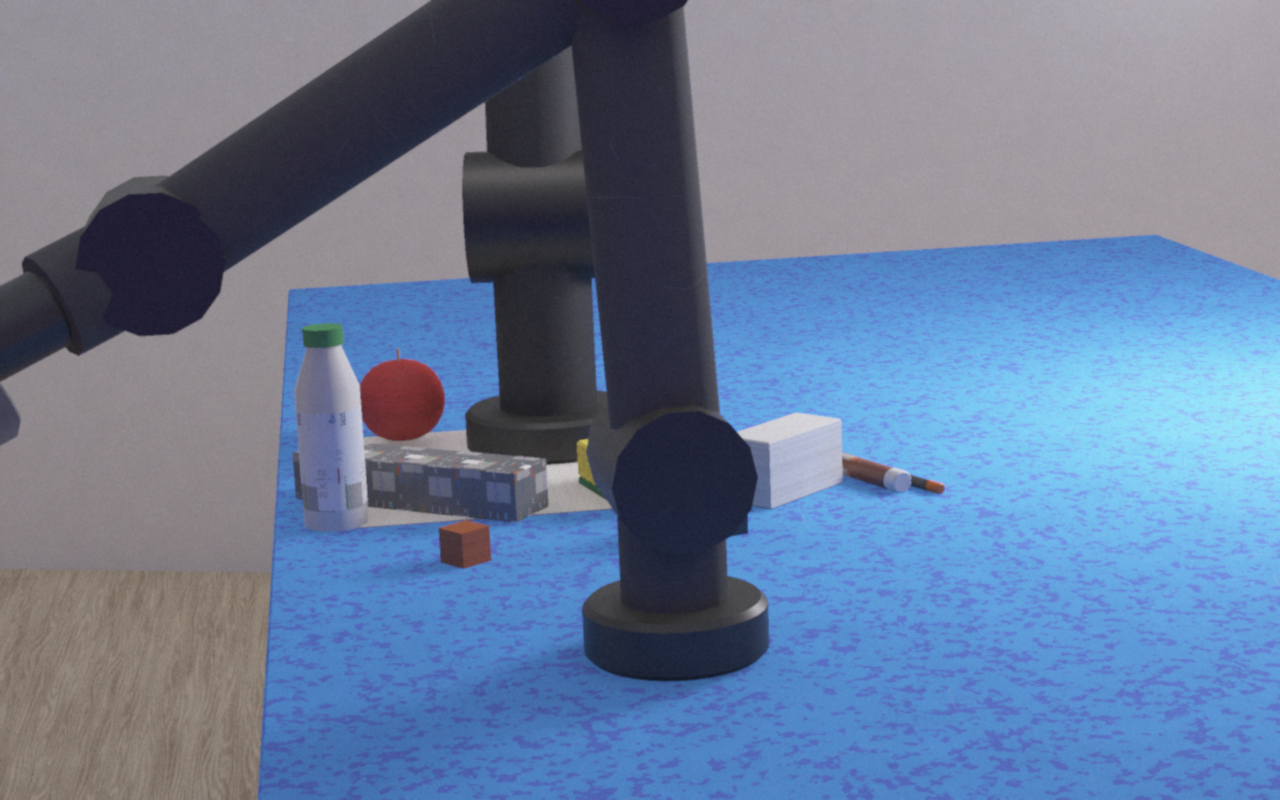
Find the distance between the surface at (1167,328) and the camera. Around 7.5 feet
How far is the surface at (1042,216) from where the picture was taken? Around 13.5 feet
how far is it the bottle at pixel (330,434) to the block at pixel (464,544) Around 0.5 feet
How far is the block at pixel (464,544) from where the picture was taken? Around 5.1 feet
Which of the surface at (336,523) and the surface at (51,217) is at the greater distance from the camera? The surface at (51,217)
